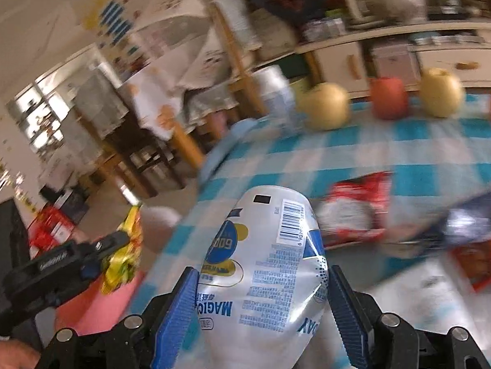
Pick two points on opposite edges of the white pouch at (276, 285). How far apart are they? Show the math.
Real size ≈ 6.0 cm
Edge pixels: (201, 268), (326, 297)
Size in the image = √((326 - 201)² + (297 - 268)²) = 128 px
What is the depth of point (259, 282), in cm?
10.4
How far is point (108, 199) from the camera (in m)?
2.419
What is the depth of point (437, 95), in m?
0.281
